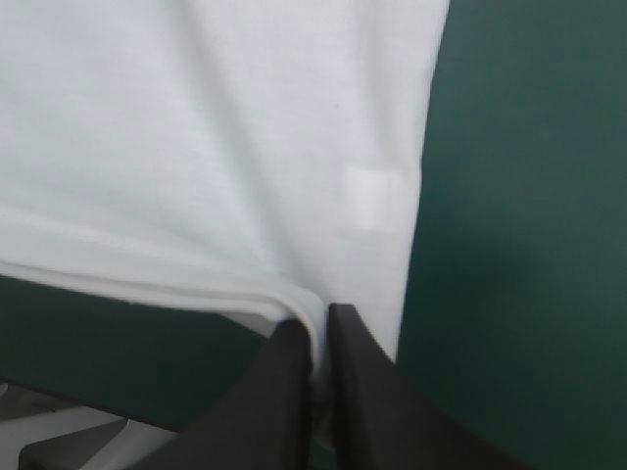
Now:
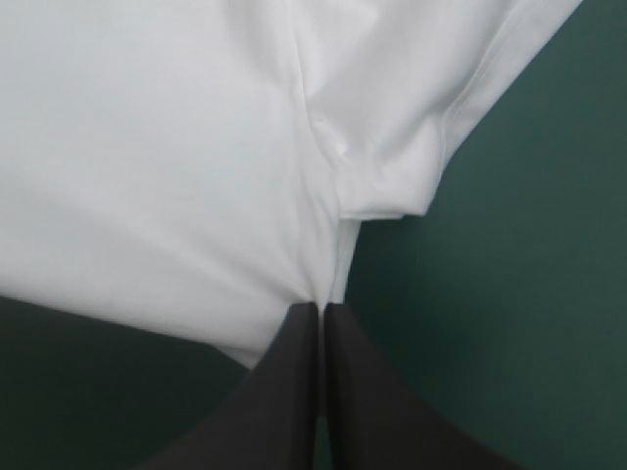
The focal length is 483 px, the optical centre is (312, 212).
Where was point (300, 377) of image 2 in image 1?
on the gripper
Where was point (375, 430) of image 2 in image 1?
on the gripper
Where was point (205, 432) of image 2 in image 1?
on the gripper
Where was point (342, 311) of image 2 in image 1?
on the gripper
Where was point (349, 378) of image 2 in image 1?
on the gripper
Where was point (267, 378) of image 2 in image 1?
on the gripper
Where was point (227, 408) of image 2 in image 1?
on the gripper
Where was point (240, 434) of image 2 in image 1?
on the gripper
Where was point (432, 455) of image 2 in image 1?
on the gripper
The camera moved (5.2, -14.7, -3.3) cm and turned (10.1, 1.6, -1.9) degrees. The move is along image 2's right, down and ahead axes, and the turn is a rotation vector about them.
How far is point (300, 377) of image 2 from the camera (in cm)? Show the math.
Match in image 1: it moves with the camera, so can't triangulate
Depth by eye ≈ 8.5 cm
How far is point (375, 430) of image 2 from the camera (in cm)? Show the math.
Match in image 1: it moves with the camera, so can't triangulate
Depth by eye ≈ 6.8 cm
